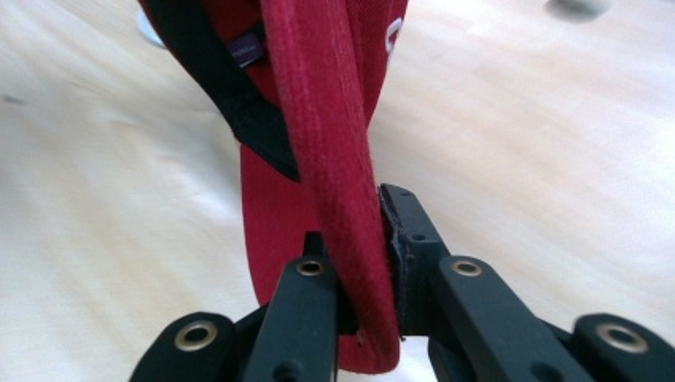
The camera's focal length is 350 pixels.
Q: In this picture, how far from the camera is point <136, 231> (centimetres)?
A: 19.8 centimetres
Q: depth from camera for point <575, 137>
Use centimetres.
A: 24.0 centimetres
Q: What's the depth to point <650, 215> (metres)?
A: 0.203 metres
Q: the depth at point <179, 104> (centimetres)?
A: 26.1 centimetres
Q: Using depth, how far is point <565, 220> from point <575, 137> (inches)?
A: 2.9 inches
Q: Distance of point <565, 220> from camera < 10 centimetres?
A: no
